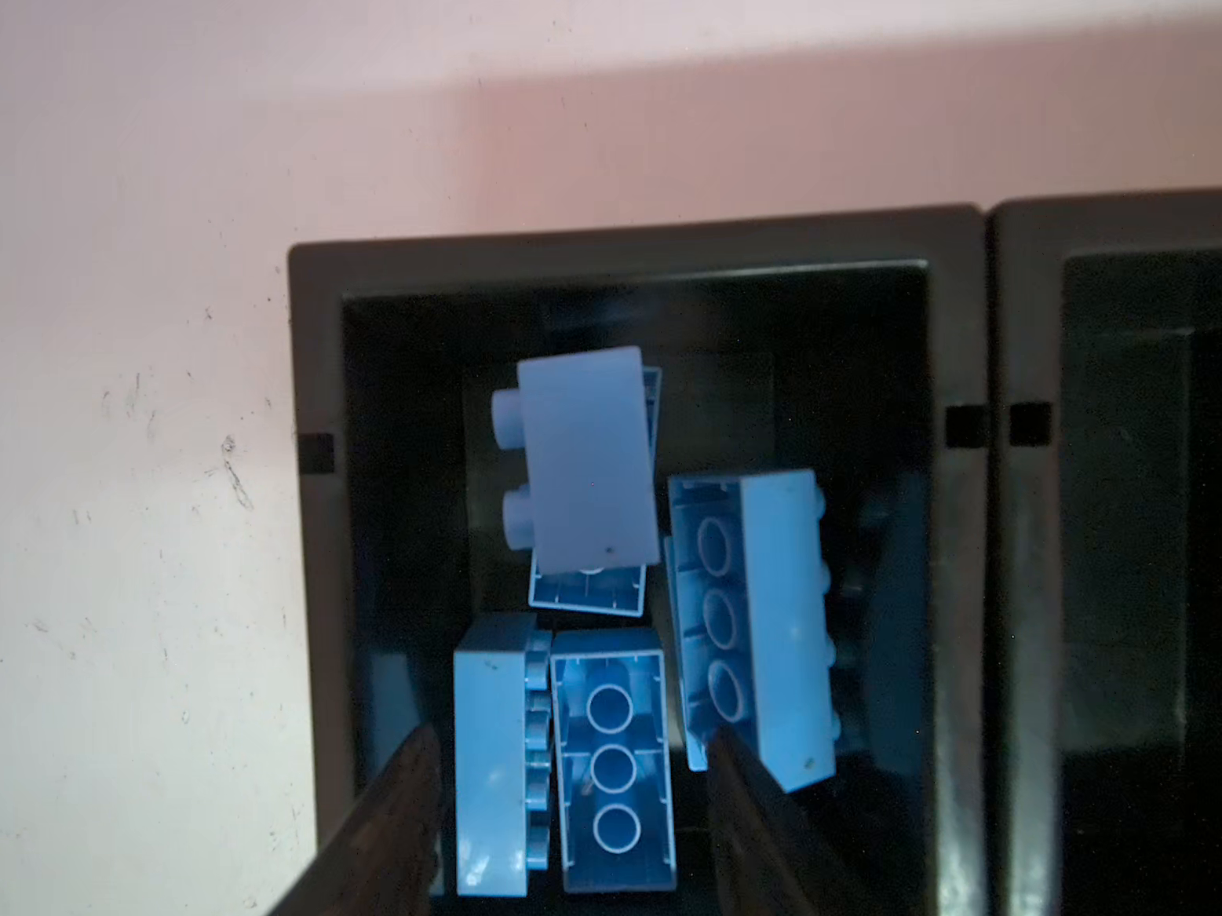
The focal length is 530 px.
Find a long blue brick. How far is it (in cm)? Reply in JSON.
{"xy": [753, 618], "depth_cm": 11.4}
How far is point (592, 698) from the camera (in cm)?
14.9
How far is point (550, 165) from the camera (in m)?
0.168
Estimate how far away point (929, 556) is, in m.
0.093
